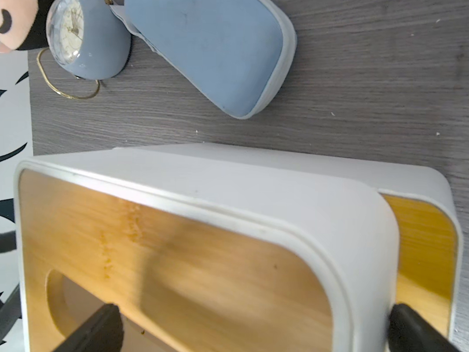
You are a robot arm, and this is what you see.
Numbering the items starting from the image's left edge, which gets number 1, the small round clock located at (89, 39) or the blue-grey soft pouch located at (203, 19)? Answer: The small round clock
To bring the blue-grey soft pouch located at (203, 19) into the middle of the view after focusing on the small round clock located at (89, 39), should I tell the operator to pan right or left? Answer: Right
